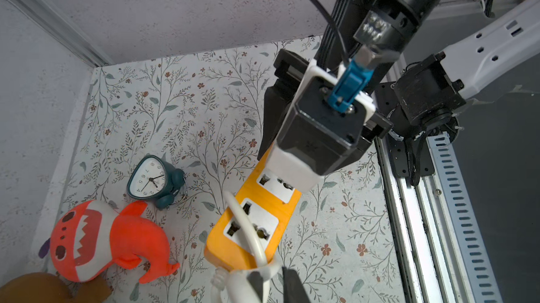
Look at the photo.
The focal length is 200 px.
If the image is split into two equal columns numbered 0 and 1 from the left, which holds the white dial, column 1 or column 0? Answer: column 0
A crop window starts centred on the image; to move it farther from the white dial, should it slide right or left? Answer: right
